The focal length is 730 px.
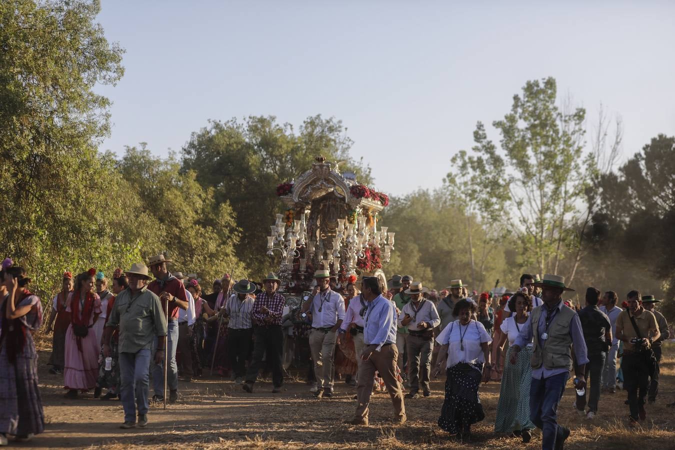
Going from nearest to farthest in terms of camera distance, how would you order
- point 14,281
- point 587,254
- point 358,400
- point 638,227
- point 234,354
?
point 14,281 < point 358,400 < point 234,354 < point 638,227 < point 587,254

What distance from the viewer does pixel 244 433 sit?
352 inches

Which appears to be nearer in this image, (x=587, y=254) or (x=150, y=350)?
(x=150, y=350)

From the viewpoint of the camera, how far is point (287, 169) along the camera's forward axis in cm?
3884

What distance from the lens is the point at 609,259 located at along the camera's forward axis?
25.7 m

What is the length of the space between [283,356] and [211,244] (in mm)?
18690

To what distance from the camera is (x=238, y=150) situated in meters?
38.9

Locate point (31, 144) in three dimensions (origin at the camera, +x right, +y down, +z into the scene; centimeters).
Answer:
(-709, -186, 1695)

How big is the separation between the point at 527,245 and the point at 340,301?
25838 millimetres

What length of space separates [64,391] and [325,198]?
9158mm

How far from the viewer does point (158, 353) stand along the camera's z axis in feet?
30.8

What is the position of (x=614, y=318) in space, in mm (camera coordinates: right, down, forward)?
(5326, 1791, 14039)

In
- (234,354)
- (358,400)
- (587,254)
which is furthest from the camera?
(587,254)

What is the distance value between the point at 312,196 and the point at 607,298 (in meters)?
7.88

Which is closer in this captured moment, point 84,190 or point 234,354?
point 234,354

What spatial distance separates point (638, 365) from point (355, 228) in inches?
370

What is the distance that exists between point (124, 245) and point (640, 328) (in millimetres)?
16372

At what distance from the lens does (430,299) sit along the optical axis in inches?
709

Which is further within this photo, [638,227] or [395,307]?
[638,227]

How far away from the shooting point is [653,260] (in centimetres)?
2338

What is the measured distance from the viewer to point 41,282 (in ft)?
60.7

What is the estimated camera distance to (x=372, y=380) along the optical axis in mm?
9727

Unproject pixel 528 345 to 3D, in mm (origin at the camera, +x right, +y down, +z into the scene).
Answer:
(2461, 1554, 9406)
